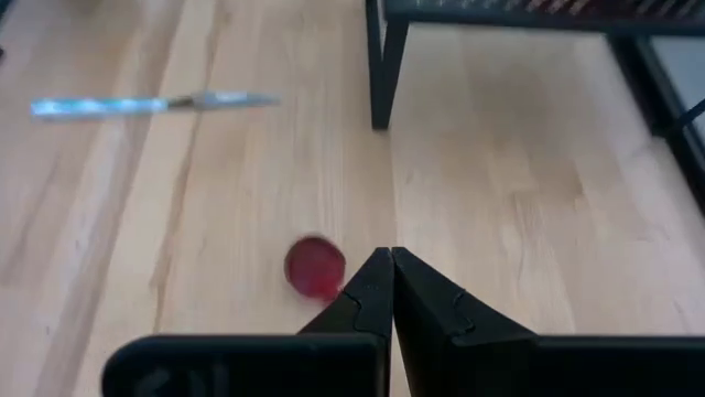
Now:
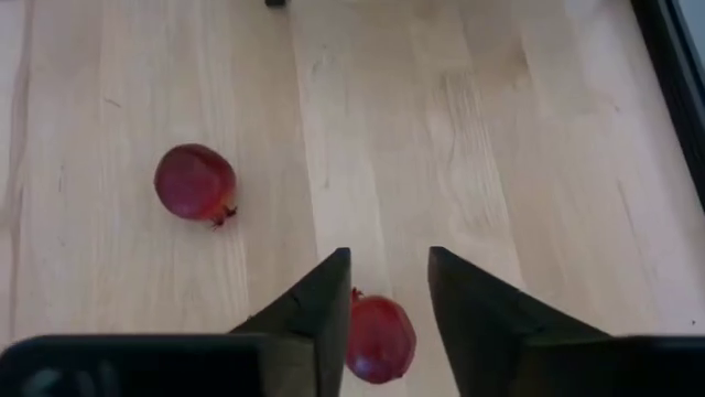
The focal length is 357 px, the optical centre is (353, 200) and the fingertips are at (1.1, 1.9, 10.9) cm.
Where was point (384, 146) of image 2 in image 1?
[465, 248]
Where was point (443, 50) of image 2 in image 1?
[513, 174]
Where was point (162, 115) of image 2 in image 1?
[285, 206]
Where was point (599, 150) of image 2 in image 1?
[654, 273]
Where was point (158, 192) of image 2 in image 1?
[286, 269]
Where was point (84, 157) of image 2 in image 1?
[221, 232]
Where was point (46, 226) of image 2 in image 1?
[186, 286]
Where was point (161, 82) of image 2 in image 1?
[287, 180]
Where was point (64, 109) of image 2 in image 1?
[211, 194]
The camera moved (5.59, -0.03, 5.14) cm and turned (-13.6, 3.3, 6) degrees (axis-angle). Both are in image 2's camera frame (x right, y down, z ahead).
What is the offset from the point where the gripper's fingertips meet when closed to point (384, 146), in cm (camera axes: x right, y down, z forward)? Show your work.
In image 1: (465, 248)
Lens distortion: small
Corrected for the turn = (465, 248) rotated by (13.6, -3.3, -6) degrees = (443, 152)
Parallax in x = 443 − 384 = 59 px
Pixels from centre = 443 − 353 = 90 px
Depth = (focal length × move right − pixels from centre × move ahead) / parallax = (357 × 5.59 − 90 × 5.14) / 59 = (1995.63 − 462.6) / 59 = 1533.03 / 59 = 26.0 cm
Right of the camera = (x − centre x) × depth / focal length = (384 − 353) × 26.0 / 357 = 2.3 cm
Down from the camera = (y − centre y) × depth / focal length = (146 − 200) × 26.0 / 357 = -3.9 cm
Offset = (right, down, depth) − fingertips = (2.3, -3.9, 26.0) − (1.1, 1.9, 10.9) = (1.2, -5.8, 15.1) cm
Would closing now pinch that exact spot? no
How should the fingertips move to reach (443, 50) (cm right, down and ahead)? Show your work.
In image 1: (513, 174)
Lens distortion: small
Corrected for the turn = (513, 174) rotated by (13.6, -3.3, -6) degrees = (488, 71)
Parallax in x = 488 − 443 = 45 px
Pixels from centre = 488 − 353 = 135 px
Depth = (focal length × move right − pixels from centre × move ahead) / parallax = (357 × 5.59 − 135 × 5.14) / 45 = (1995.63 − 693.9) / 45 = 1301.73 / 45 = 28.9 cm
Right of the camera = (x − centre x) × depth / focal length = (443 − 353) × 28.9 / 357 = 7.3 cm
Down from the camera = (y − centre y) × depth / focal length = (50 − 200) × 28.9 / 357 = -12.1 cm
Offset = (right, down, depth) − fingertips = (7.3, -12.1, 28.9) − (1.1, 1.9, 10.9) = (6.2, -14.0, 18.0) cm
Would closing now pinch that exact spot? no
